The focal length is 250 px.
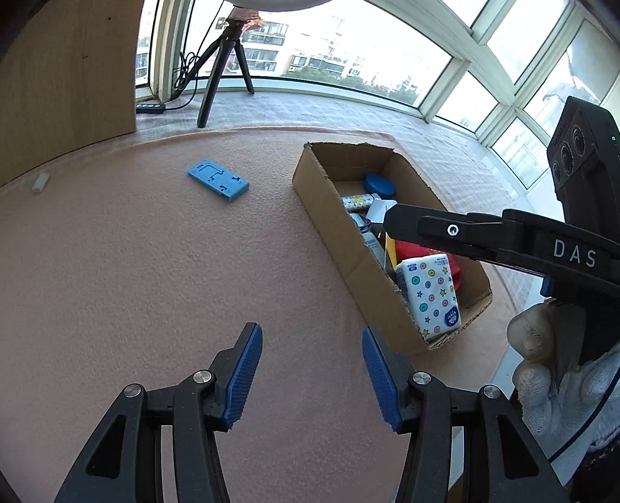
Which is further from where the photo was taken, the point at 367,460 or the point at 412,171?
the point at 412,171

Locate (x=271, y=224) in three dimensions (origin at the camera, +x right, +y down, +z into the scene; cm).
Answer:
(-4.3, -3.0, 27.3)

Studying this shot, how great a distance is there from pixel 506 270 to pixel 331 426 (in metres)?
0.504

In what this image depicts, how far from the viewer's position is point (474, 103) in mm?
898

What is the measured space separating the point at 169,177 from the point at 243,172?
98 millimetres

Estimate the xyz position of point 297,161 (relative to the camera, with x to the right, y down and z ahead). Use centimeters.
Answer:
(-1.9, -13.5, 35.5)

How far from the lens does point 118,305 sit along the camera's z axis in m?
0.169

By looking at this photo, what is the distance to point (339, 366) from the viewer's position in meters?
0.209

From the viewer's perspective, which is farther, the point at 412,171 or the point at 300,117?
the point at 300,117

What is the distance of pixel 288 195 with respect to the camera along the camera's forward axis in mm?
308

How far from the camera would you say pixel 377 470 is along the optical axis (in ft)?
0.514

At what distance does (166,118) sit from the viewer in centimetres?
32.9

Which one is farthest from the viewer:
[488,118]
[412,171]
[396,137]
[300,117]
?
[488,118]

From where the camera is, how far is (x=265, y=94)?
47.6 centimetres

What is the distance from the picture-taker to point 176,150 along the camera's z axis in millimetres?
293

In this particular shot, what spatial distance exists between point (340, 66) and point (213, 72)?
0.404 m

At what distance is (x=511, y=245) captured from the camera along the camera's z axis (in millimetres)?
70

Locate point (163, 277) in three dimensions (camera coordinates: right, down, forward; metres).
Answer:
(-0.135, 0.023, 0.200)

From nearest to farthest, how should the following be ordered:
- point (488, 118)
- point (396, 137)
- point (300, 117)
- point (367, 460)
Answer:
point (367, 460) < point (300, 117) < point (396, 137) < point (488, 118)

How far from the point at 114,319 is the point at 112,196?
0.502ft

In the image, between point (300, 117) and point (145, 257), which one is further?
point (300, 117)

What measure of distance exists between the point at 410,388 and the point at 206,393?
0.219ft

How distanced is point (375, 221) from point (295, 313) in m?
0.145
